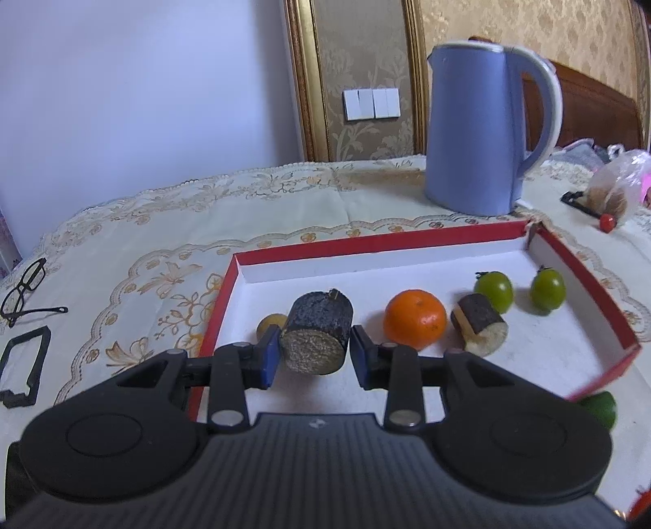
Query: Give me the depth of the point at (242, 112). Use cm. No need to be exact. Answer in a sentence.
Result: Along the camera's viewing axis, the point at (242, 112) is 82 cm out.
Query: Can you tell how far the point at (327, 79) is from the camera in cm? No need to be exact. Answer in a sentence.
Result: The depth at the point at (327, 79) is 74 cm.
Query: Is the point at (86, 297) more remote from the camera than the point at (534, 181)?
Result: No.
